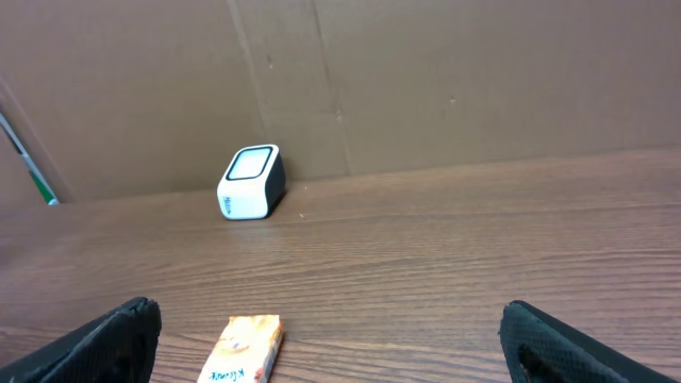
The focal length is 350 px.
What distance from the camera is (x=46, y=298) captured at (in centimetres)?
48.6

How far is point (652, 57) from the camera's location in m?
0.479

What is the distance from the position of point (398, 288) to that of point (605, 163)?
39.6 cm

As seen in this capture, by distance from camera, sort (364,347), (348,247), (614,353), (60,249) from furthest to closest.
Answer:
(60,249), (348,247), (364,347), (614,353)

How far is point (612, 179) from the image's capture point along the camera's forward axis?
470 mm

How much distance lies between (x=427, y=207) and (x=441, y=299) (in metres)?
0.184

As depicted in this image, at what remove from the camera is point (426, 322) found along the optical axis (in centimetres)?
31.8

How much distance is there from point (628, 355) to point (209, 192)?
70.5 cm

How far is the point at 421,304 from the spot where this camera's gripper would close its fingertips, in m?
0.268

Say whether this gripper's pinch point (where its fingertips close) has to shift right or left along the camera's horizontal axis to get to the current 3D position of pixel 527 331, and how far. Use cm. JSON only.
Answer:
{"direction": "right", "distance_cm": 4.6}

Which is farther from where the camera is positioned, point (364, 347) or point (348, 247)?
point (348, 247)

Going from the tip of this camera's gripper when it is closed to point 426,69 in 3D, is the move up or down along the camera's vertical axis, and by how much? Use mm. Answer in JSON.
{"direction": "up", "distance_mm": 228}

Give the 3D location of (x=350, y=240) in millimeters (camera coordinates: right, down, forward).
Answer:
(18, 68, 463)

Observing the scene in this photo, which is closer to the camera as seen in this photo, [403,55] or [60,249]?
[403,55]

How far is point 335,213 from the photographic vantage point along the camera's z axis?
543mm

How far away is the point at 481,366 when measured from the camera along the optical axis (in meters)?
0.268

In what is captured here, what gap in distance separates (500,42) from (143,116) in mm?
692

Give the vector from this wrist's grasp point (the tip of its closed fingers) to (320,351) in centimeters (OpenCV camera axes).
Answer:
(-1.5, 11.2, 21.7)

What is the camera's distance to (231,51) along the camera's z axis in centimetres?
61.4

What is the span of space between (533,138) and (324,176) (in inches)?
14.70

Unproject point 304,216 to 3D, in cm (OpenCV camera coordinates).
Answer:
(-5.2, 4.2, 55.3)

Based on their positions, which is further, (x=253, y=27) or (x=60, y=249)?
(x=60, y=249)

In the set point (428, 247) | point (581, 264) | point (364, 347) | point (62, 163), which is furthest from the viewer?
point (62, 163)

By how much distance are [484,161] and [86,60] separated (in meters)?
0.803

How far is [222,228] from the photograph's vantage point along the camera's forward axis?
1.888 feet

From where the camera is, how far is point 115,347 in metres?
0.075

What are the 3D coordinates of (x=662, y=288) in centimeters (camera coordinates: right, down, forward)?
(28.4, 8.6, 29.9)
